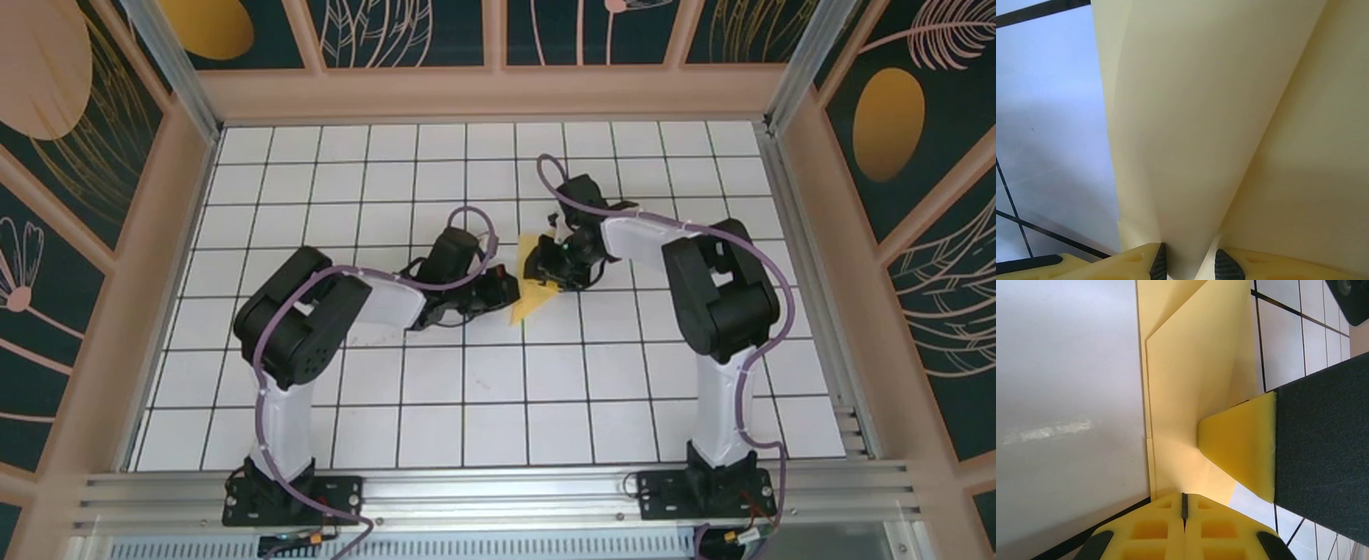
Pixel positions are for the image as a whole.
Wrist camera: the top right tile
(1) Does the end effector need a leftward or rightward shift to align with the paper @ (x=1250, y=82)?
Solution: It's right for the paper @ (x=1250, y=82).
